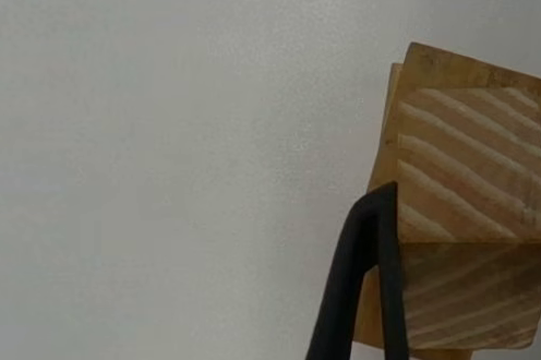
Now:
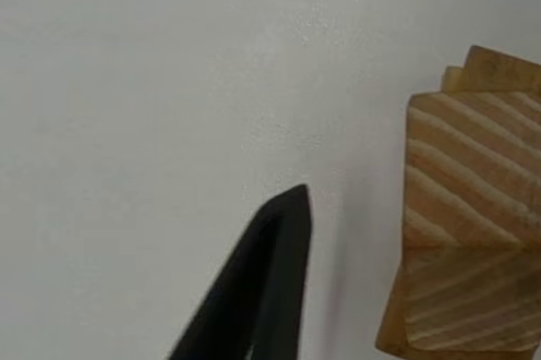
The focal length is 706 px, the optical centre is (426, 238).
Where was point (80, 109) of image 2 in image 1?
[48, 112]
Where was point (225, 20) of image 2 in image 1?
[187, 24]
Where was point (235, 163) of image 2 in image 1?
[198, 161]
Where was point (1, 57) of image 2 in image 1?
out of view
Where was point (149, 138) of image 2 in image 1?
[116, 138]
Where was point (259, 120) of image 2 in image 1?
[221, 120]
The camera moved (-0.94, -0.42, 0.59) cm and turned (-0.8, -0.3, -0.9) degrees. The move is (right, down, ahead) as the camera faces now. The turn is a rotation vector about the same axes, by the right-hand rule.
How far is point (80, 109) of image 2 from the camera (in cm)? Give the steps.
Same point in image 1: (48, 112)
Lens distortion: small
Corrected for the turn = (48, 112) rotated by (0.8, 0.3, 0.9) degrees = (54, 96)
Disparity in x = 54 - 80 = -26 px
Pixels from centre = 54 - 426 = -372 px
Depth = (focal length * move right - pixels from centre * move ahead) / disparity = (706 * (-0.94) - (-372) * 0.59) / (-26) = (-663.64 - (-219.48)) / (-26) = -444.16 / (-26) = 17.1 cm
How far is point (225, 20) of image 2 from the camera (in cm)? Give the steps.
Same point in image 1: (187, 24)
Lens distortion: small
Corrected for the turn = (187, 24) rotated by (0.8, 0.3, 0.9) degrees = (194, 10)
Disparity in x = 194 - 225 = -31 px
Pixels from centre = 194 - 426 = -232 px
Depth = (focal length * move right - pixels from centre * move ahead) / disparity = (706 * (-0.94) - (-232) * 0.59) / (-31) = (-663.64 - (-136.88)) / (-31) = -526.76 / (-31) = 17.0 cm
